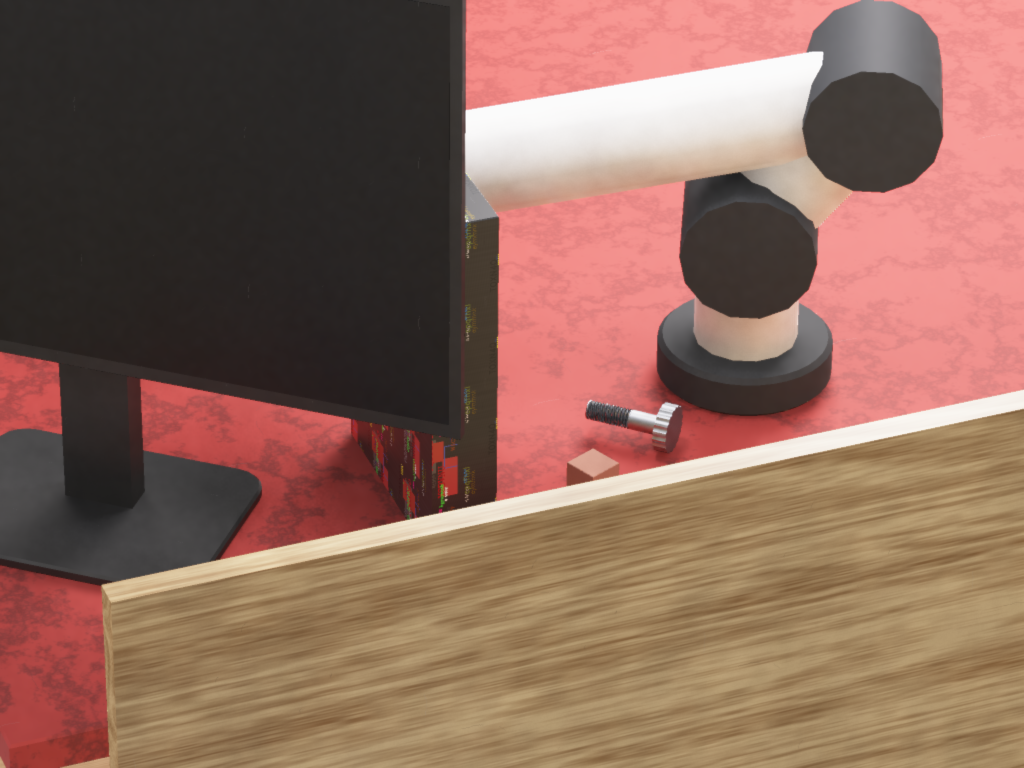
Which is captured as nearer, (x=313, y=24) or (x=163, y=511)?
(x=313, y=24)

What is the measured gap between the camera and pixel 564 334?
3764 millimetres

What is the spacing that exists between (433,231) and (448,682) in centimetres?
42.6

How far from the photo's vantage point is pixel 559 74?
4.130 m

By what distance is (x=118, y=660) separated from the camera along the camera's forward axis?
9.472ft

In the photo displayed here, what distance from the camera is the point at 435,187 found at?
3277 millimetres

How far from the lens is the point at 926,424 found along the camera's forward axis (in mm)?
3039

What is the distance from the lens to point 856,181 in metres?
3.554

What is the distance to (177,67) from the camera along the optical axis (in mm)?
3295

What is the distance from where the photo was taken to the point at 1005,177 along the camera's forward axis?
398.4 centimetres

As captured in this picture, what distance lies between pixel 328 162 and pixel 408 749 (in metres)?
0.489

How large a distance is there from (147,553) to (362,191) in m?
0.360

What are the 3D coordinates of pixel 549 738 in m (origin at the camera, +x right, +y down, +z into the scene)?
(0.025, 0.232, 3.051)

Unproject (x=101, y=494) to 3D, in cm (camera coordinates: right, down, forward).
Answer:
(-31.1, 8.4, 353.3)

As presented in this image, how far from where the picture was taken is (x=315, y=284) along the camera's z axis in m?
3.354

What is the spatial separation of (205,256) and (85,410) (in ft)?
0.633

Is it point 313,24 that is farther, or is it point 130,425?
point 130,425

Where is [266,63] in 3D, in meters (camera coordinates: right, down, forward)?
(-0.172, -0.225, 3.269)

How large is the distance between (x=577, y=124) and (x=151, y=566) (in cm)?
47.0

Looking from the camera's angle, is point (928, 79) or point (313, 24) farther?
point (928, 79)

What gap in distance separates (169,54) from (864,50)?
56.2 cm
